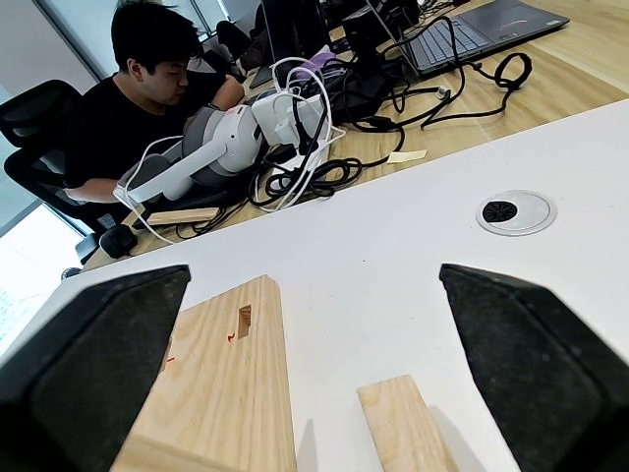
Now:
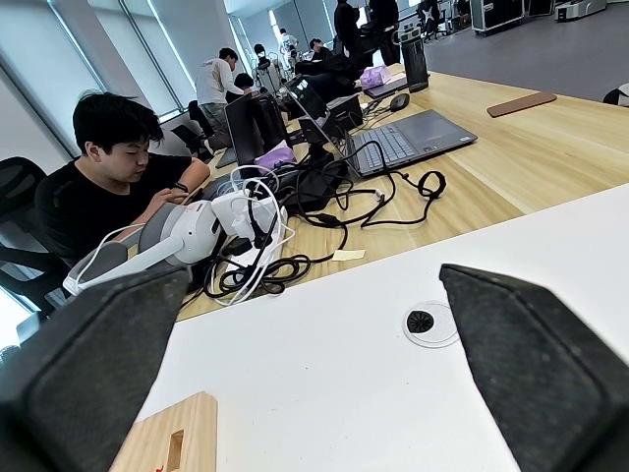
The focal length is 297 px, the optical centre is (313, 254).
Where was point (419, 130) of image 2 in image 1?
[492, 19]
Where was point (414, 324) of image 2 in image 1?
[491, 215]
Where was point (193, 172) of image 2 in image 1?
[227, 91]
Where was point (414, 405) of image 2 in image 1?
hidden
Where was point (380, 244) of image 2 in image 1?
[446, 142]
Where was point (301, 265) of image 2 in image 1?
[351, 169]
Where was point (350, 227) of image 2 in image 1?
[407, 129]
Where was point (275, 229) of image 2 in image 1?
[321, 134]
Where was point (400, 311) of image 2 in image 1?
[474, 204]
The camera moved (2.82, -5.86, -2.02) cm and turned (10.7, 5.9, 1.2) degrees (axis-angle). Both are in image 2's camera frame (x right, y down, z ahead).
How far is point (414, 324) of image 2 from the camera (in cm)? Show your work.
In image 1: (491, 215)
Lens distortion: small
Without the rotation = (491, 215) rotated by (-10.7, -5.9, -1.2) degrees = (450, 268)
Shift in y = 268 - 324 = -56 px
Pixels from centre = 268 - 254 = 14 px
Depth = (focal length * move down - pixels from centre * move ahead) / shift = (297 * (-5.86) - 14 * (-2.02)) / (-56) = (-1740.42 - (-28.28)) / (-56) = -1712.14 / (-56) = 30.6 cm
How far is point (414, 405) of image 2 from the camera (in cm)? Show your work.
In image 1: hidden, so can't triangulate
Depth by eye ~ 24.7 cm
